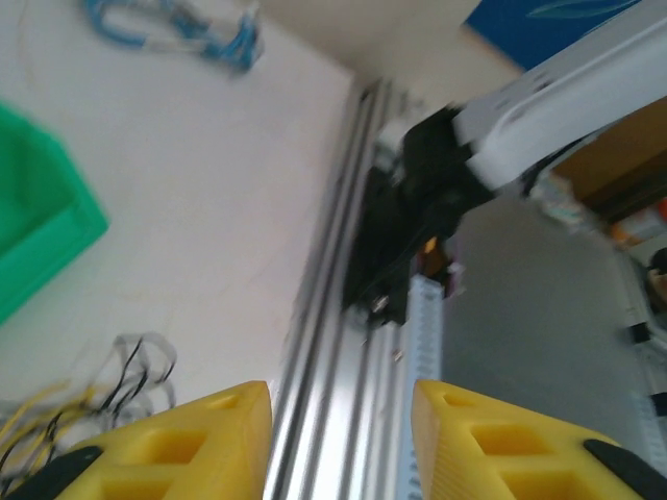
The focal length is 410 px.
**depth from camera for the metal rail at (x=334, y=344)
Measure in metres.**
I'd estimate 0.355 metres.

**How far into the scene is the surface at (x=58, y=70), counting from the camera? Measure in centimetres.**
That's 34.8 centimetres.

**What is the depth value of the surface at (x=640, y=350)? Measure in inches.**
About 24.3 inches.

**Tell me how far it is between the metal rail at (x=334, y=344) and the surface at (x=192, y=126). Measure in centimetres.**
Somewhere around 24.5 centimetres.

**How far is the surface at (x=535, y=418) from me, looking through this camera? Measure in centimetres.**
Somewhere near 7.1 centimetres.

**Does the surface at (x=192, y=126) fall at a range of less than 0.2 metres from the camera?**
no

